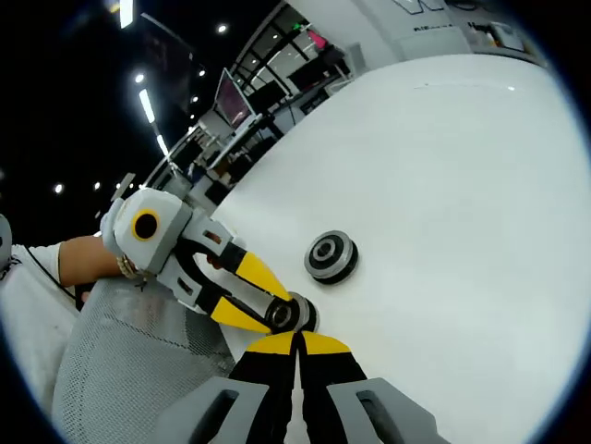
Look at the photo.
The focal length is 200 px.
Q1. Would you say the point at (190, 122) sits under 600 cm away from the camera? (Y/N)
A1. Y

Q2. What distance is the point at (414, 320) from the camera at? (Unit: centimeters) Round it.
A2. 10 cm

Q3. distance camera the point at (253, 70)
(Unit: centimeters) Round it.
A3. 311 cm

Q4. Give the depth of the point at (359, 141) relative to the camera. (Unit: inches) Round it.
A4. 11 in

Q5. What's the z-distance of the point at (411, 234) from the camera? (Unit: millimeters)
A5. 133 mm

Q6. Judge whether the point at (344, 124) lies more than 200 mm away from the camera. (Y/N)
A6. Y

